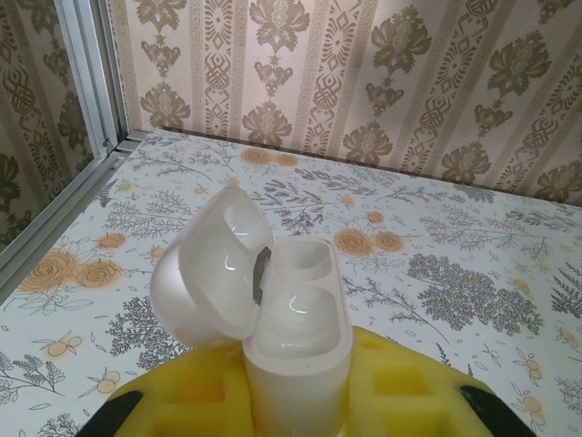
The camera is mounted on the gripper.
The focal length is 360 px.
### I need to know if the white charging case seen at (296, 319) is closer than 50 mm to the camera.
No

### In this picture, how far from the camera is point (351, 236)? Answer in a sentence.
From where the picture was taken, point (351, 236) is about 382 mm away.

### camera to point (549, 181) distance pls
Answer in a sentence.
Point (549, 181) has a depth from the camera of 502 mm.

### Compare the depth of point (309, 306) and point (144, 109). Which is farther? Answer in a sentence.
Of point (309, 306) and point (144, 109), the one sitting further away is point (144, 109).

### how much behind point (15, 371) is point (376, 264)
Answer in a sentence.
The front-to-back separation from point (15, 371) back to point (376, 264) is 124 mm.

